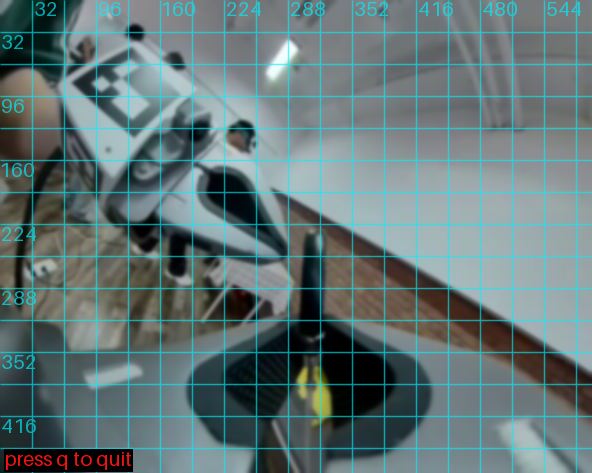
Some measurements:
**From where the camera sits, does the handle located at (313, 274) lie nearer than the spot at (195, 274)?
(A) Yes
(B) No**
A

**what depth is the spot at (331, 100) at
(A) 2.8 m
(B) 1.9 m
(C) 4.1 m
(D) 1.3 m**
A

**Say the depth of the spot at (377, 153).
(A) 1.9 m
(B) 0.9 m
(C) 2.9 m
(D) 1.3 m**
A

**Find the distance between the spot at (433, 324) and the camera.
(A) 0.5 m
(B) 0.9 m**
B

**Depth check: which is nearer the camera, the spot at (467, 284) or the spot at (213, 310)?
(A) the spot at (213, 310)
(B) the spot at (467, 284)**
B

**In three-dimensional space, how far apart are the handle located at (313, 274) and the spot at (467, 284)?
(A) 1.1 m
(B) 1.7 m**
A

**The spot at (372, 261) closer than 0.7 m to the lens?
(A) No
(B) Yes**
A

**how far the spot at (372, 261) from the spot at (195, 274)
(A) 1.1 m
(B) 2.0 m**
B

